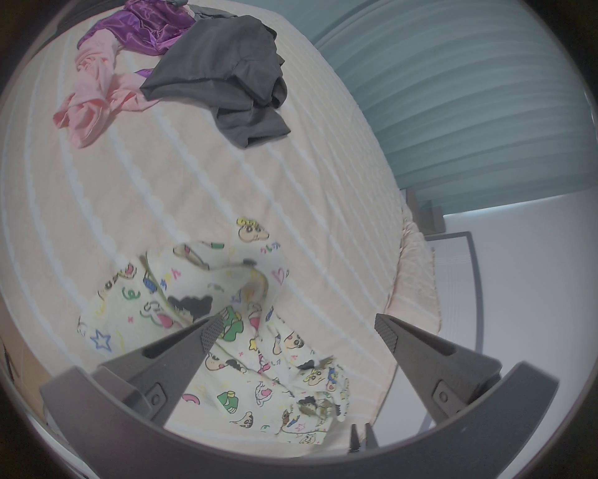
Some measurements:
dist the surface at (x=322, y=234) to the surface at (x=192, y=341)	12.9 inches
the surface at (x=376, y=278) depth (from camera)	21.0 inches
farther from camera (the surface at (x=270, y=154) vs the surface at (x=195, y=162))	the surface at (x=270, y=154)
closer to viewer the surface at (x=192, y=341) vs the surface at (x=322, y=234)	the surface at (x=192, y=341)
